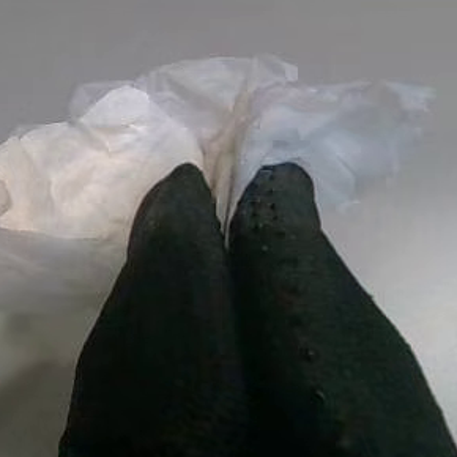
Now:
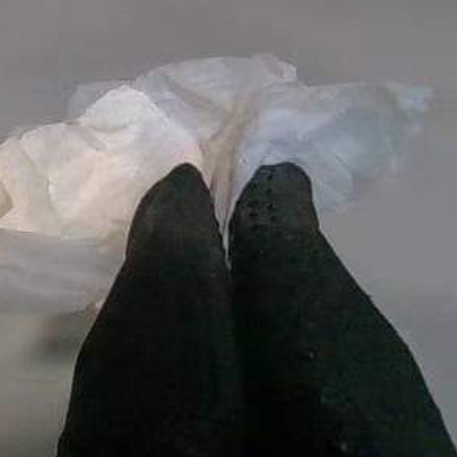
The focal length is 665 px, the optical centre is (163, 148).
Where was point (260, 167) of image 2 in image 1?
moved
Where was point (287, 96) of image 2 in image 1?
moved
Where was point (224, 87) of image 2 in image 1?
moved
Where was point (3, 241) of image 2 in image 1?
moved
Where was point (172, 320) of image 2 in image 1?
on the gripper
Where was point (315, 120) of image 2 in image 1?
moved
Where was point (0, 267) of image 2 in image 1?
moved
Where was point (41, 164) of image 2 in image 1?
moved
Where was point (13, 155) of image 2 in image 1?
moved
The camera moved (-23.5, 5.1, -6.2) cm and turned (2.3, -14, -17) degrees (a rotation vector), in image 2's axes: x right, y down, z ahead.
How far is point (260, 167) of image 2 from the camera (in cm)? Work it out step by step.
Match in image 1: it moved, so can't triangulate
Depth by eye ≈ 9.9 cm
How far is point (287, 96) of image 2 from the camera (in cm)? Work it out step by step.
Match in image 1: it moved, so can't triangulate
Depth by eye ≈ 11.6 cm
